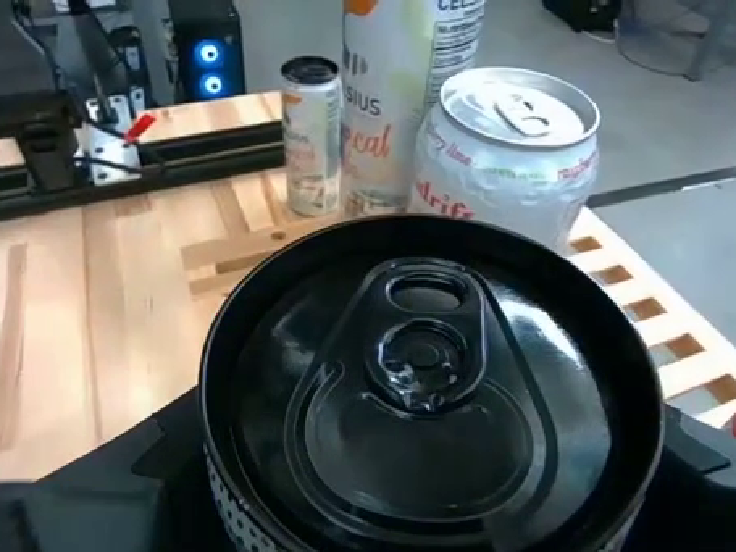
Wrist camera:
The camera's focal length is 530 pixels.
Prompt: What's the depth of the dark can lid seen at (430,388) in this frame? Round it. Say it as you would aloud.
Response: seven centimetres

